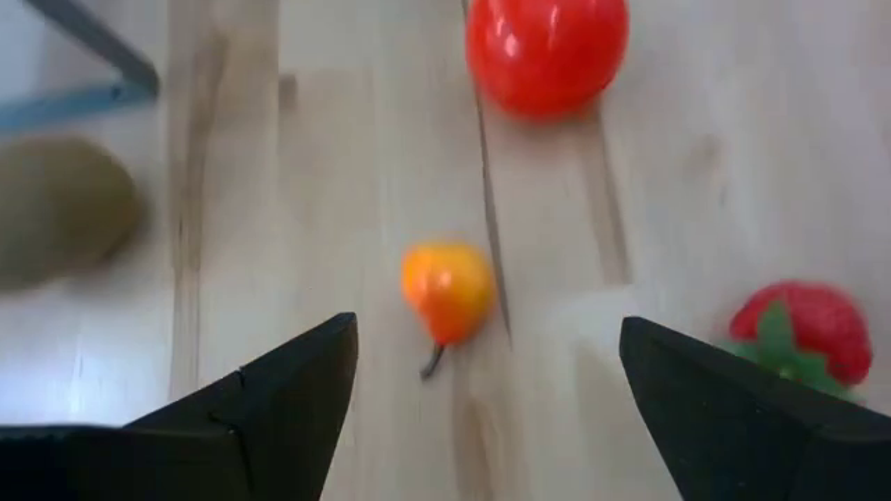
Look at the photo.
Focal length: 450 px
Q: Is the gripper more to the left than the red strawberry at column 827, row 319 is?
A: yep
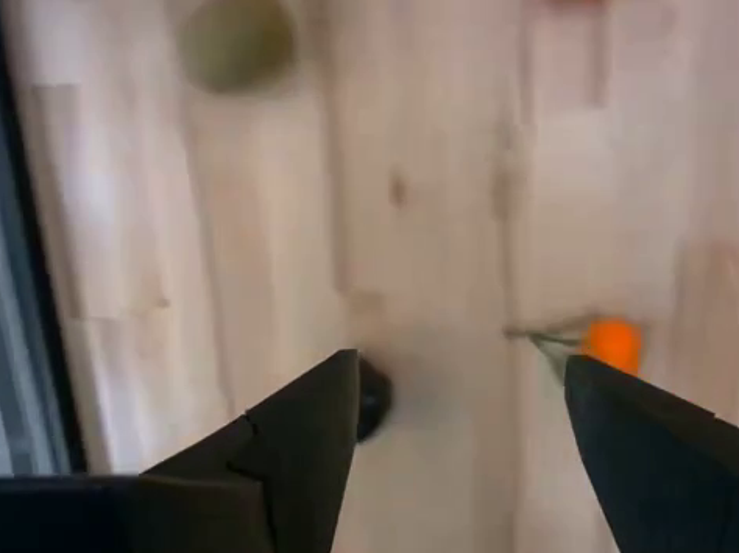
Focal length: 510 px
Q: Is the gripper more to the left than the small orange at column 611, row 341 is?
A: yep
